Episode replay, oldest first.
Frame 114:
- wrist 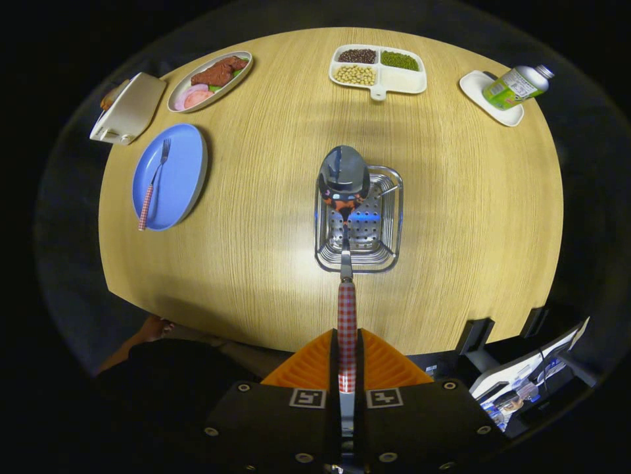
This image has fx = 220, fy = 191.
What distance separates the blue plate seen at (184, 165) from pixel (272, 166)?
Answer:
166 millimetres
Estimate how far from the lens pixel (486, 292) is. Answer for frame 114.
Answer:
245 millimetres
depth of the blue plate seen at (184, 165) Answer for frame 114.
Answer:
298 millimetres
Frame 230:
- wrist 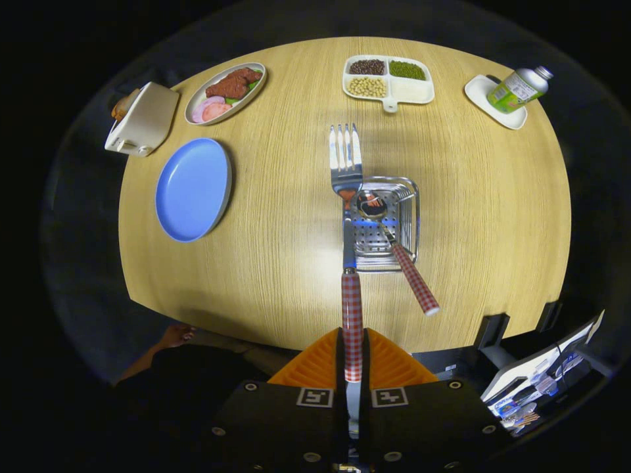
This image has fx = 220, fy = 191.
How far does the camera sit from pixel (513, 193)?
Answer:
227 millimetres
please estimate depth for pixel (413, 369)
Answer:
73 millimetres
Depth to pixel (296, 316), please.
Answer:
329 millimetres
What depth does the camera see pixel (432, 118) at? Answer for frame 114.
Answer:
235 millimetres
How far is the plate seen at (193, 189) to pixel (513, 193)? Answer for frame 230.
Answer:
553 millimetres
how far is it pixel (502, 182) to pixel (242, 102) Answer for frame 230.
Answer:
471 millimetres
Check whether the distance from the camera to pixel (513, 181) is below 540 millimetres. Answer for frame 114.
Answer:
yes
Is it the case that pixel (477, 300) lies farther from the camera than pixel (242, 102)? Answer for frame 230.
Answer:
no
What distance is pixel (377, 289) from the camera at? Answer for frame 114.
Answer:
275 millimetres
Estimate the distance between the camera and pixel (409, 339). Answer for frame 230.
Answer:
285 millimetres
